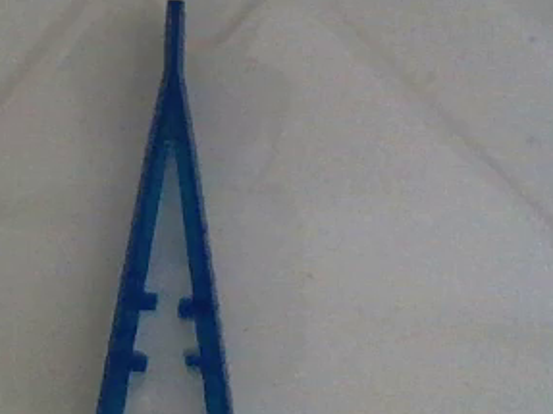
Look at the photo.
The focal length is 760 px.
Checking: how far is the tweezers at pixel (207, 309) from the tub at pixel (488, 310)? The Euclidean distance from the tweezers at pixel (207, 309) to the tub at pixel (488, 310) measures 5.0cm.
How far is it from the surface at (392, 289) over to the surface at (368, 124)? Measured point to point, the surface at (392, 289) and the surface at (368, 124) are 2.9cm apart.
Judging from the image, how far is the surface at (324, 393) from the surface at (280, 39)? The surface at (324, 393) and the surface at (280, 39) are 6.2cm apart.
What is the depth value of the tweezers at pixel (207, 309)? Relative to the camera, the tweezers at pixel (207, 309) sits at a depth of 12.5cm.
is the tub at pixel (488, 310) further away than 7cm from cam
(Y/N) Y
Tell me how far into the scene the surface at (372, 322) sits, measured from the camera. The depth of the surface at (372, 322) is 13.5cm.
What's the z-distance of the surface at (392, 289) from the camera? Measured from the camera, the surface at (392, 289) is 13.5cm away.
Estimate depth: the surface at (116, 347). The camera is separated from the surface at (116, 347) by 12.4cm.
